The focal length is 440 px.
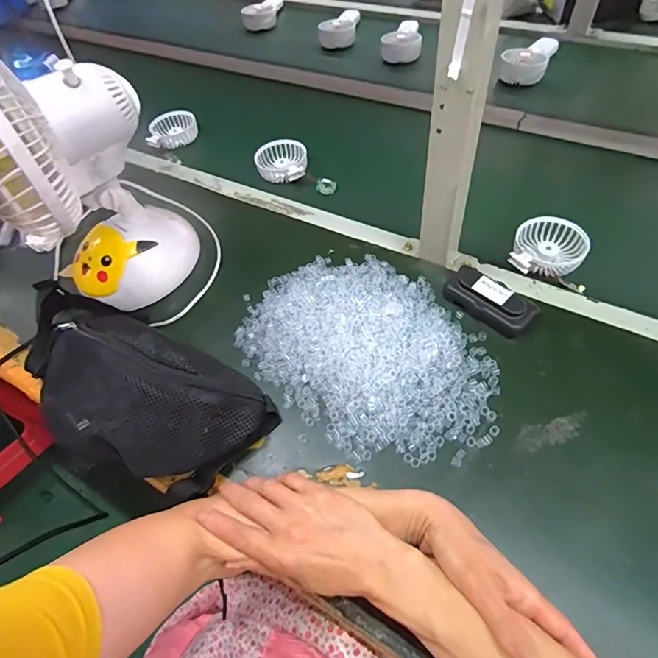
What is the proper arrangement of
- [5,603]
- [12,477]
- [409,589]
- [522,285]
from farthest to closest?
[12,477]
[522,285]
[409,589]
[5,603]

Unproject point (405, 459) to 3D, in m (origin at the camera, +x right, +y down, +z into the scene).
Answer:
(0.077, 0.132, 0.440)

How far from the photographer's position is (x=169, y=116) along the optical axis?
2.864ft

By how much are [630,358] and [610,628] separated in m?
0.265

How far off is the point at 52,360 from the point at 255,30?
3.363 ft

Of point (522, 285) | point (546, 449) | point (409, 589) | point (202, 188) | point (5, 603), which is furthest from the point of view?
point (202, 188)

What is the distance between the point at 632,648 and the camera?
0.344m

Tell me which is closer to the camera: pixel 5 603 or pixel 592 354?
pixel 5 603

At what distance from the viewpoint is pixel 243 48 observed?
3.833 feet

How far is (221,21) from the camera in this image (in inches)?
47.30

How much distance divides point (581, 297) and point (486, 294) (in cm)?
13.0

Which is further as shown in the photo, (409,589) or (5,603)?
(409,589)

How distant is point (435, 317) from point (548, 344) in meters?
0.130

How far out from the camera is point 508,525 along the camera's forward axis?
0.394 metres

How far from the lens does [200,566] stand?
35.3cm

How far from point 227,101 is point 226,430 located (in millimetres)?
907

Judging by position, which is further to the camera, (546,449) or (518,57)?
(518,57)

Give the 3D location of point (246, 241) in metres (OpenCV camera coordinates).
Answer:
(-0.122, -0.130, 0.647)

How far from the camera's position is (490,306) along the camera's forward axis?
1.669 feet

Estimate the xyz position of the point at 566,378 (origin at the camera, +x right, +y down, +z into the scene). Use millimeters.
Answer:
(257, 54, 472)

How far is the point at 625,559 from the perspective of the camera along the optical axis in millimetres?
369

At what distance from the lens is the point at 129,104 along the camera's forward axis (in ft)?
1.615

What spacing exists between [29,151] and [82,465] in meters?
1.049
